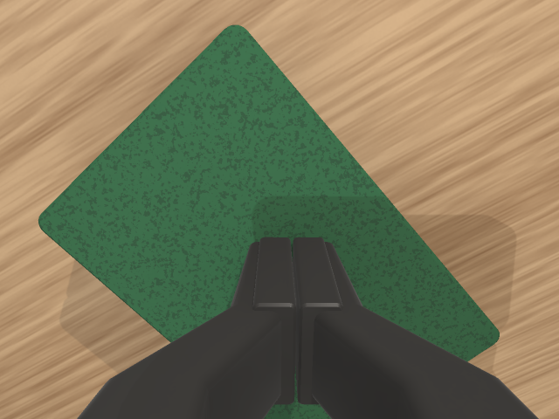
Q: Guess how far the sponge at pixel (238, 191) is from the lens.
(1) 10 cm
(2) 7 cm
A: 1
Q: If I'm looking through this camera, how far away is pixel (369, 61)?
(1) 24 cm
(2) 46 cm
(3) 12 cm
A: 3
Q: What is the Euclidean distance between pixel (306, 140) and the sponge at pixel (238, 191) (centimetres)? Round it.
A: 2 cm
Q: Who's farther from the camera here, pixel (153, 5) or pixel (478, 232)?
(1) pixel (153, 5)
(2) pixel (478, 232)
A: 2
